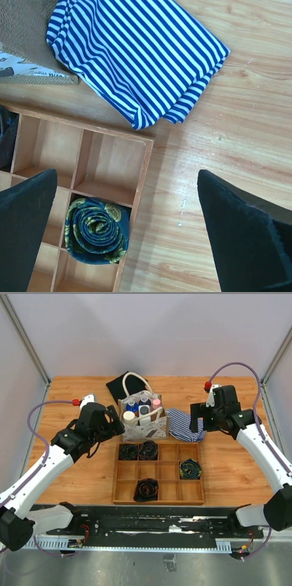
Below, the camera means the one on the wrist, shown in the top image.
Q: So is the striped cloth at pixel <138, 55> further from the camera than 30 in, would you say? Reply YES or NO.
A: NO.
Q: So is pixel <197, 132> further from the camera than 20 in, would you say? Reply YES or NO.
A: NO.
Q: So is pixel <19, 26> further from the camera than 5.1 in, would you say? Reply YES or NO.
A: YES.
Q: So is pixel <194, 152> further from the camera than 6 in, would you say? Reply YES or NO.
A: YES.
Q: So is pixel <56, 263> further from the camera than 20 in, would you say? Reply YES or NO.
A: NO.
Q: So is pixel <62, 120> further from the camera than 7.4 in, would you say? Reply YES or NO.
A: YES.
